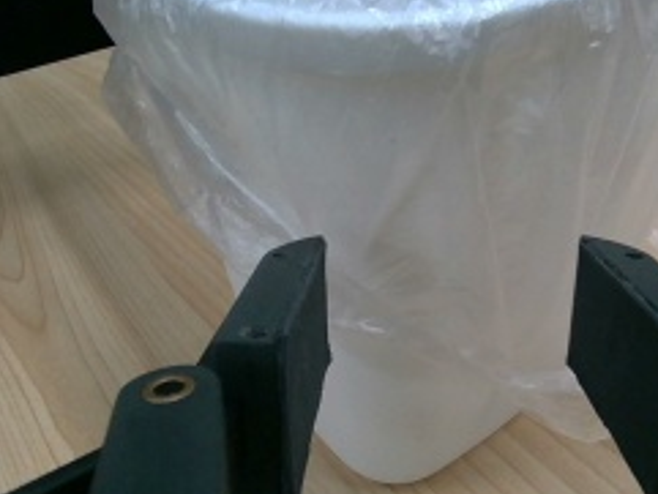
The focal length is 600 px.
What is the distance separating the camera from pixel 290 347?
2.88 inches

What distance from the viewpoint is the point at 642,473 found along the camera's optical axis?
0.240 feet

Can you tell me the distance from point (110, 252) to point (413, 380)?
0.652 ft

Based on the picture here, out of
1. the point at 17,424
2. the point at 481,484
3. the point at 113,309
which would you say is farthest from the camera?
the point at 113,309

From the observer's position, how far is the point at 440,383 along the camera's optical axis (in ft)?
0.523

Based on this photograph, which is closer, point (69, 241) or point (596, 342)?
point (596, 342)

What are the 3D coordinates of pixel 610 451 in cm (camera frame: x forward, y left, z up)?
(19.2, -9.6, -7.0)

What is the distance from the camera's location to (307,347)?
82 mm

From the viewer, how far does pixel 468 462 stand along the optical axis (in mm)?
196

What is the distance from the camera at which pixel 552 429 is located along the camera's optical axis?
0.200 m

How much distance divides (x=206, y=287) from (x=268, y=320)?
0.207 meters

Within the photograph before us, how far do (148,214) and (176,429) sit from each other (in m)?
0.278

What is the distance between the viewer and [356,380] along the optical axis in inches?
6.26

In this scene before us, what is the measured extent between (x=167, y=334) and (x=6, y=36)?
1.309 feet

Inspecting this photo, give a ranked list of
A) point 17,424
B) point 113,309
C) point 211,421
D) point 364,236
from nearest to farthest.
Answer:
point 211,421 < point 364,236 < point 17,424 < point 113,309

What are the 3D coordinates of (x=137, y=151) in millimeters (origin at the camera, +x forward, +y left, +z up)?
(378, 115, 58)

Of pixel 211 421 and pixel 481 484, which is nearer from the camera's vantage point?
pixel 211 421

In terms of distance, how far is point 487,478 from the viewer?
19.0 centimetres

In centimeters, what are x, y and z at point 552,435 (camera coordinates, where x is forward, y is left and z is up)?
(19.9, -7.8, -6.6)

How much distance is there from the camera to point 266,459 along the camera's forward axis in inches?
2.91

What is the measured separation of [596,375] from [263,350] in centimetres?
5.3

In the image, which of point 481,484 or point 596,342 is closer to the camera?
point 596,342

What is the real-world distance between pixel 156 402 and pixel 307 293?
2.5 cm
